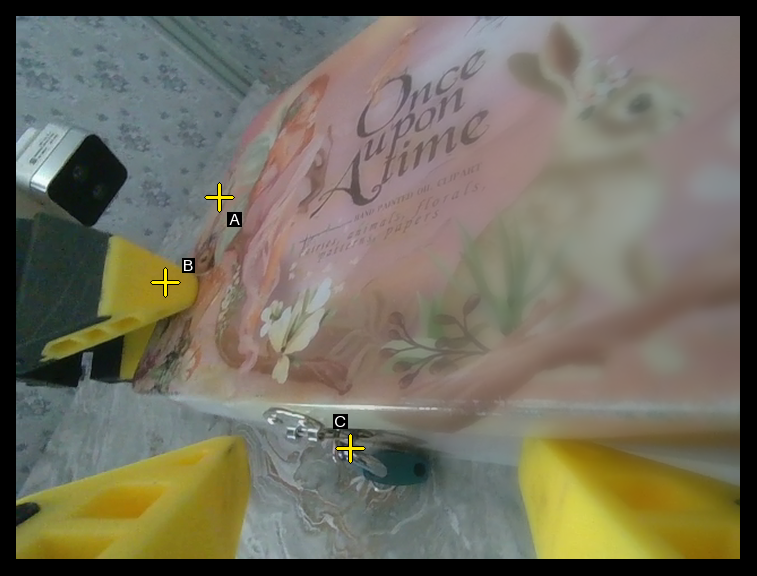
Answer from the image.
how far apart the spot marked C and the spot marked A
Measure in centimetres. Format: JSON {"value_cm": 15.8}
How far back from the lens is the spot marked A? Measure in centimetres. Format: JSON {"value_cm": 24.2}
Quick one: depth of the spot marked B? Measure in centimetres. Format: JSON {"value_cm": 18.9}
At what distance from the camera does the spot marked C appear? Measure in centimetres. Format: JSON {"value_cm": 15.4}
